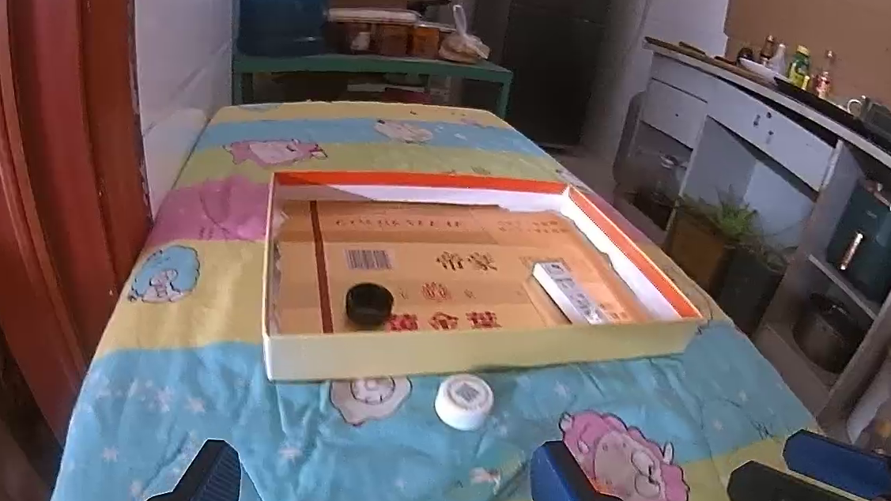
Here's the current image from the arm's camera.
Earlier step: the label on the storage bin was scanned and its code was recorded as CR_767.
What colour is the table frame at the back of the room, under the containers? The table frame at the back is green.
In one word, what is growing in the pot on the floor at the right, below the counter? Plant
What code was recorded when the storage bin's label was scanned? The recorded code was CR_767.
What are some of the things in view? Shallow box, round caps, cartoon cloth, bottles, potted plants
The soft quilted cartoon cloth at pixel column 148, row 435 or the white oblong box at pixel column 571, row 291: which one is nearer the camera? the soft quilted cartoon cloth
